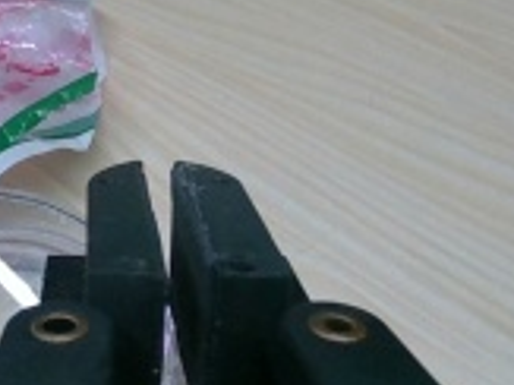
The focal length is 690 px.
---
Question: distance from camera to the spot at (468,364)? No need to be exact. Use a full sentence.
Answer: From the viewpoint of this photo, the spot at (468,364) is 245mm away.

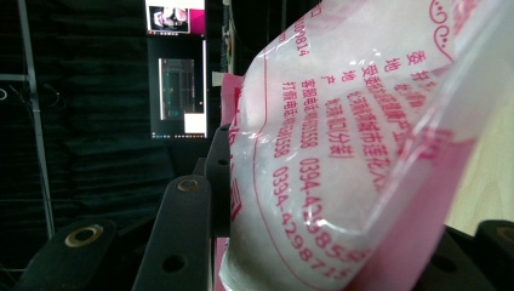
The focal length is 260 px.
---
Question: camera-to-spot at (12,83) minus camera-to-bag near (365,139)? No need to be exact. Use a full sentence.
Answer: The distance from the camera to the spot at (12,83) exceeds that to the bag near (365,139) by 2154mm.

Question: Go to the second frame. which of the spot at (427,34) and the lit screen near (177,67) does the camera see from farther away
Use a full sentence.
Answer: Comparing the spot at (427,34) with the lit screen near (177,67), the object at greater depth is the lit screen near (177,67).

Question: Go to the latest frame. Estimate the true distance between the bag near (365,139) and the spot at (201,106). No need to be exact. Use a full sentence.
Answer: The Euclidean distance from the bag near (365,139) to the spot at (201,106) measures 2031mm.

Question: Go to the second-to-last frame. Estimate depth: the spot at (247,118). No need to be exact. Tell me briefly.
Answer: The spot at (247,118) is at a depth of 320mm.

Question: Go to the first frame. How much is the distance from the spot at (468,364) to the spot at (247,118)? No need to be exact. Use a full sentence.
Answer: The direct distance between the spot at (468,364) and the spot at (247,118) works out to 137mm.

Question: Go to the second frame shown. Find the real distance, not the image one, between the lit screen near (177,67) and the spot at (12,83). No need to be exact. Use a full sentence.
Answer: Measured point to point, the lit screen near (177,67) and the spot at (12,83) are 1508mm apart.

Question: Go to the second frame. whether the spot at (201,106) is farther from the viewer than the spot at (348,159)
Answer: Yep

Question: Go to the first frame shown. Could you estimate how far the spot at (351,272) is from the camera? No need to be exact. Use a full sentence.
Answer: The spot at (351,272) has a depth from the camera of 266mm.

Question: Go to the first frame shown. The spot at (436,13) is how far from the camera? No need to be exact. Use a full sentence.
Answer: In camera coordinates, the spot at (436,13) has a depth of 379mm.

